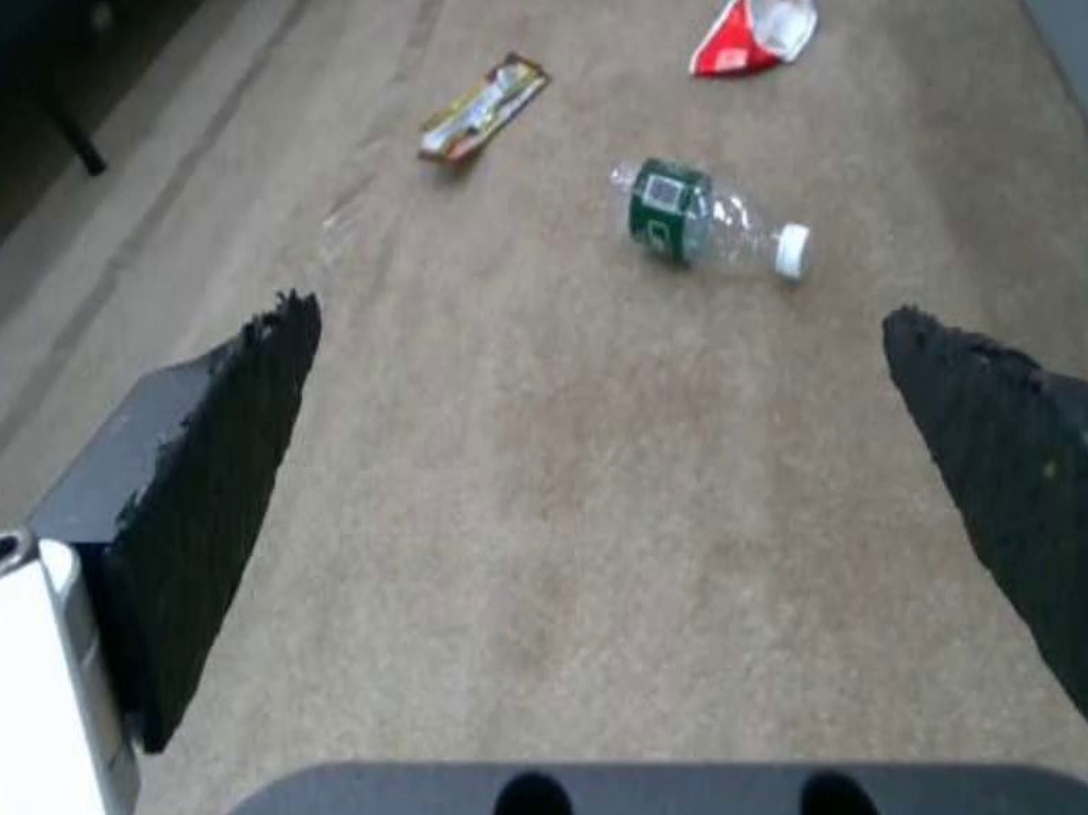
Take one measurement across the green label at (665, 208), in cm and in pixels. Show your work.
Real size ~ 5.1 cm
Edges: (630, 199), (688, 215)
Size in the image = sqrt((688 - 630)**2 + (215 - 199)**2) = 60 px
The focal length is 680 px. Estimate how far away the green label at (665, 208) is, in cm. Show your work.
Depth = focal length * real size / size in the image = 680 * 5.1 / 60 = 57.8 cm
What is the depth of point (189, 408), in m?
0.083
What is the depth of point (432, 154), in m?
0.772
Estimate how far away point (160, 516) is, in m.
0.074
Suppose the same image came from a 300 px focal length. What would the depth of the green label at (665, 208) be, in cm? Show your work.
Depth = focal length * real size / size in the image = 300 * 5.1 / 60 = 25.5 cm
